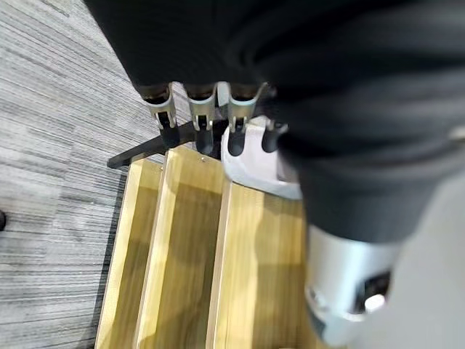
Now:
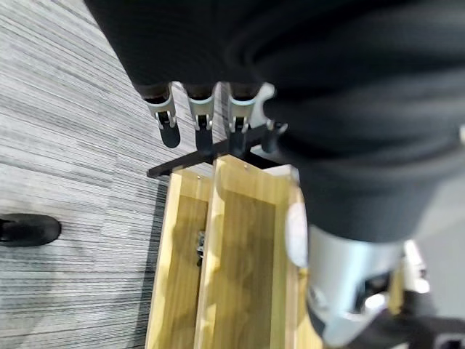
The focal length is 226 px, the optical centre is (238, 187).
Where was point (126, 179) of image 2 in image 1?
[82, 168]
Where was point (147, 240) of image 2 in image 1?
[107, 232]
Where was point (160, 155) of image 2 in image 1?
[122, 145]
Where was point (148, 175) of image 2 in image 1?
[108, 165]
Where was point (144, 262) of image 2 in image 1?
[103, 254]
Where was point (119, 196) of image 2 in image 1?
[74, 187]
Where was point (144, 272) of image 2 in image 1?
[102, 264]
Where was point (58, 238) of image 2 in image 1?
[3, 229]
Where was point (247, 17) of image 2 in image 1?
on the gripper
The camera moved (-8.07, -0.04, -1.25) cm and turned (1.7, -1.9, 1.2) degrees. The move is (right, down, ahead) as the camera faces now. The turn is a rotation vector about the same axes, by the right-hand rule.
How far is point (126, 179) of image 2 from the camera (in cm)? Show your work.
Same point in image 1: (82, 168)
Lens distortion: small
Corrected for the turn = (82, 168) rotated by (-1.7, 1.9, -1.2) degrees = (93, 178)
Parallax in x = 93 - 126 = -33 px
Pixels from centre = 93 - 238 = -145 px
Depth = (focal length * move right - pixels from centre * move ahead) / parallax = (226 * (-8.07) - (-145) * (-1.25)) / (-33) = (-1823.82 - 181.25) / (-33) = -2005.07 / (-33) = 60.8 cm
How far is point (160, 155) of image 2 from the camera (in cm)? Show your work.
Same point in image 1: (122, 145)
Lens distortion: small
Corrected for the turn = (122, 145) rotated by (-1.7, 1.9, -1.2) degrees = (131, 155)
Parallax in x = 131 - 160 = -29 px
Pixels from centre = 131 - 238 = -107 px
Depth = (focal length * move right - pixels from centre * move ahead) / parallax = (226 * (-8.07) - (-107) * (-1.25)) / (-29) = (-1823.82 - 133.75) / (-29) = -1957.57 / (-29) = 67.5 cm
